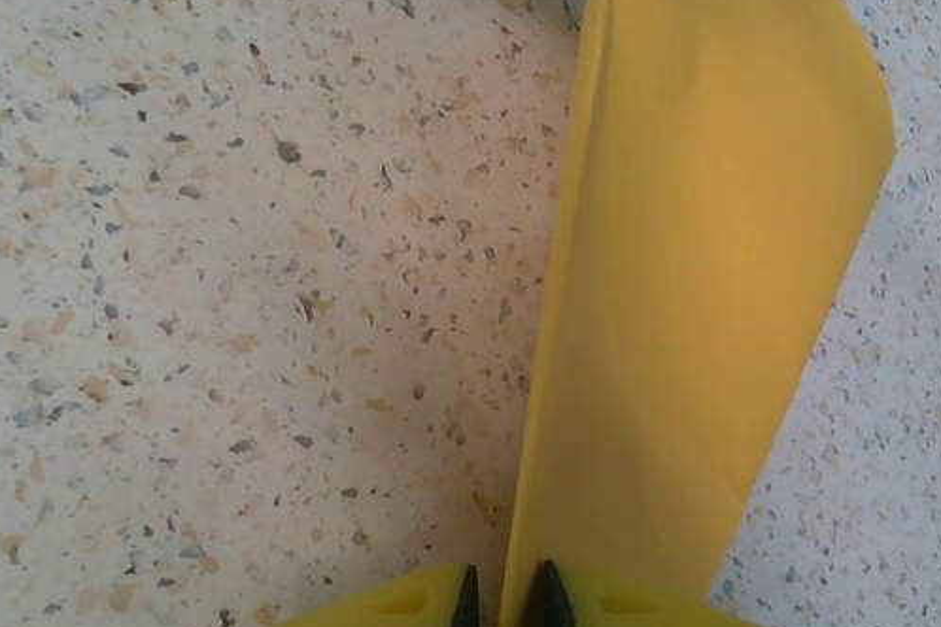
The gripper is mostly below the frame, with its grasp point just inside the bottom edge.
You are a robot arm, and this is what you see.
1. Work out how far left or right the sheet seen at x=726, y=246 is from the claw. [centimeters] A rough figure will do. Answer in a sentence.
Measured sideways from the fingers, the position of the sheet seen at x=726, y=246 is 4 centimeters to the right.
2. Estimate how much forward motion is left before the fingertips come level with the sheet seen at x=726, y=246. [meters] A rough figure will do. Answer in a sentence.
The along-axis distance from the fingertips to the sheet seen at x=726, y=246 works out to 0.06 meters.
